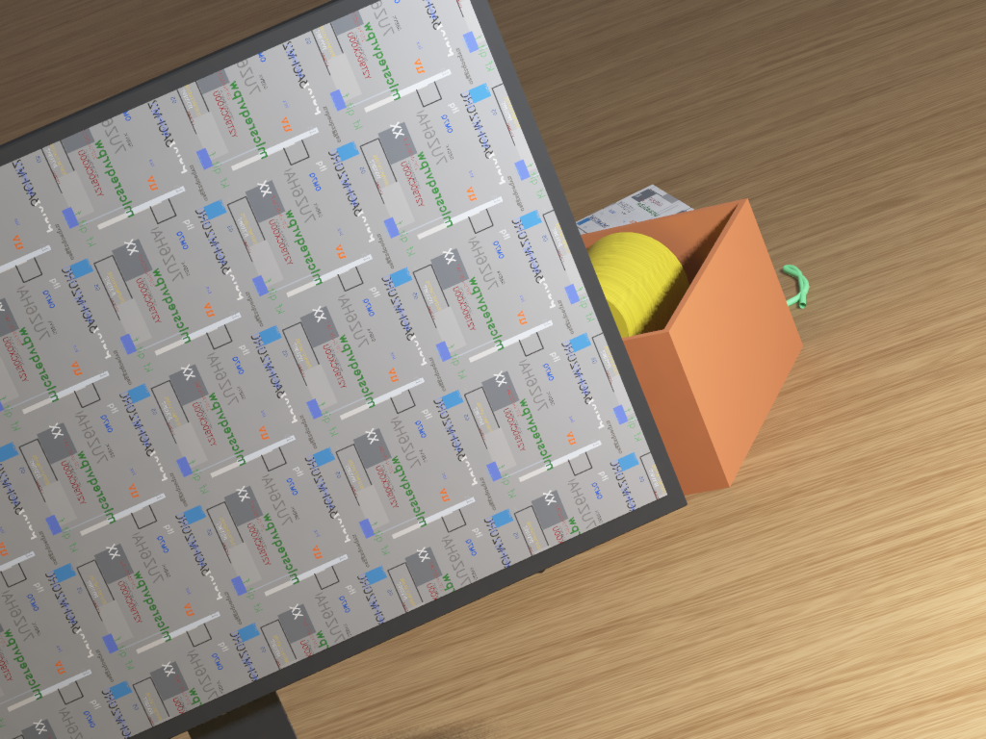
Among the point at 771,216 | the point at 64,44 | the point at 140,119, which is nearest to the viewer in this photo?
the point at 140,119

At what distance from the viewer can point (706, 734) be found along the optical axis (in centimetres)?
201.6

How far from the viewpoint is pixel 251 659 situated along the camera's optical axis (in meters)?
1.970

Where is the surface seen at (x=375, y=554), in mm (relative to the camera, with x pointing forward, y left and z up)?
(1966, 67, -105)

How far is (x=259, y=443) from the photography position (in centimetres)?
193.1

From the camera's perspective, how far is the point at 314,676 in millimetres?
2278

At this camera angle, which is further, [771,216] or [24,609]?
[771,216]

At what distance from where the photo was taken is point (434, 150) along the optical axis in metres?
1.900

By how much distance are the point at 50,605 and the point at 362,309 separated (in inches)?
9.51

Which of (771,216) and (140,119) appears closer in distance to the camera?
(140,119)

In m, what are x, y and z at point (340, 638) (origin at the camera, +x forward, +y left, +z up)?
(1.977, 0.087, -0.154)

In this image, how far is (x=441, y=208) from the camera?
191.1cm

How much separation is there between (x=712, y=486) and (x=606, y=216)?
0.545 meters

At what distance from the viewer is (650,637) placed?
7.058ft

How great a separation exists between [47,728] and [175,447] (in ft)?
0.592

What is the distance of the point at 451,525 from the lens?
197.0 cm

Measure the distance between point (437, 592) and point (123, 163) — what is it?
0.314 m

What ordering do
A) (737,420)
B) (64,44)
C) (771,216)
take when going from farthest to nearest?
(64,44), (771,216), (737,420)

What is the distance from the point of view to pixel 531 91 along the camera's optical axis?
3.223 m

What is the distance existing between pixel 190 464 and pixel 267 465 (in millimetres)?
43

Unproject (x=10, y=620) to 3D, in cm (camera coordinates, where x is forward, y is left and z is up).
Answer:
(193.2, 27.0, -14.0)

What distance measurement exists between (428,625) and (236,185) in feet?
1.617
